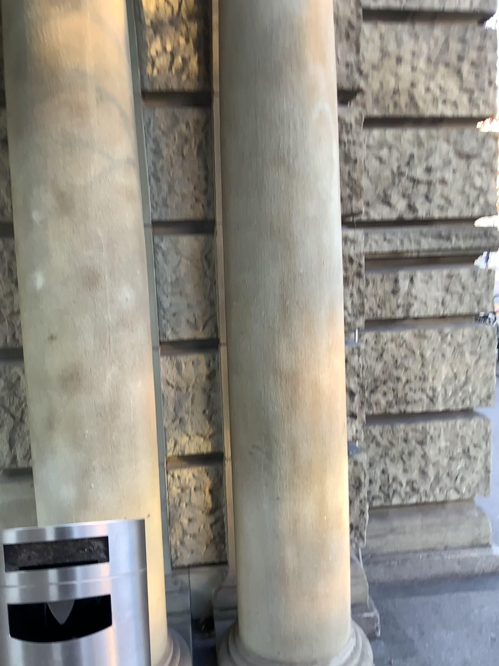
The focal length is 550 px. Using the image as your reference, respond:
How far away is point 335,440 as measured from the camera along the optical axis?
1836 millimetres

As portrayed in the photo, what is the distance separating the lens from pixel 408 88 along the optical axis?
2.77 meters

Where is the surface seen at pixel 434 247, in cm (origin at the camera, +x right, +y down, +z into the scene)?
(97, -41, 288)

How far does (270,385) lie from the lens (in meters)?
1.77

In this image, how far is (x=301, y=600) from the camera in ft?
6.03

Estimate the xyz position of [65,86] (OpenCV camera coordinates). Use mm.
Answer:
(-531, -693, 1594)

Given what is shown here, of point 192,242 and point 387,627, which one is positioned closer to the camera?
point 192,242

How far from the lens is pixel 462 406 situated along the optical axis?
3.00m

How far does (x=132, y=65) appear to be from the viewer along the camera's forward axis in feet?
5.78

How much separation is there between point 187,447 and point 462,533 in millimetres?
1710

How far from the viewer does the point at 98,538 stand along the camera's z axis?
1.29 metres

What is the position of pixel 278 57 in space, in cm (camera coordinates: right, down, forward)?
(9, -81, 166)

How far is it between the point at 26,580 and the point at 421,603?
7.40 ft

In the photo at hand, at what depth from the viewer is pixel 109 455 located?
1738mm

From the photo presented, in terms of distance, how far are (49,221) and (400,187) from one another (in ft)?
6.09

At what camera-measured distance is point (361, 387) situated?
114 inches

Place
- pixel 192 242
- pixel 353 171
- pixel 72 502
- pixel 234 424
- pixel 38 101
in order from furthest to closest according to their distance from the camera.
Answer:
pixel 353 171, pixel 192 242, pixel 234 424, pixel 72 502, pixel 38 101

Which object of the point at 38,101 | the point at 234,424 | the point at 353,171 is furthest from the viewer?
the point at 353,171

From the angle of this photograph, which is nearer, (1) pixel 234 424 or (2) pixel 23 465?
(1) pixel 234 424

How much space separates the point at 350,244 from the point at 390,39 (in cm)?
102

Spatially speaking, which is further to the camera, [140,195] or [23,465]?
[23,465]

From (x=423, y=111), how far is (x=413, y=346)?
1.20 m

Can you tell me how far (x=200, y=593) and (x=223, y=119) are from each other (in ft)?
6.43
